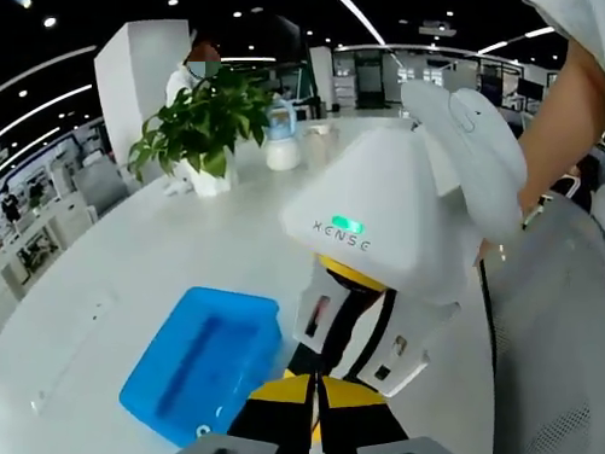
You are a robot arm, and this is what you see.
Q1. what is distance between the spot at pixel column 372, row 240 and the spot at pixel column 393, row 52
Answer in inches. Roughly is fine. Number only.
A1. 250

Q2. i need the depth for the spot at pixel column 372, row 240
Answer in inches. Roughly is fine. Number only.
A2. 3

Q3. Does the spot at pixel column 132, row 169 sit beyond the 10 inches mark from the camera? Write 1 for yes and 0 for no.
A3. 1

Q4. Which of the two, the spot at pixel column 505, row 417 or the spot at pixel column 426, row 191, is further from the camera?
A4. spot at pixel column 505, row 417

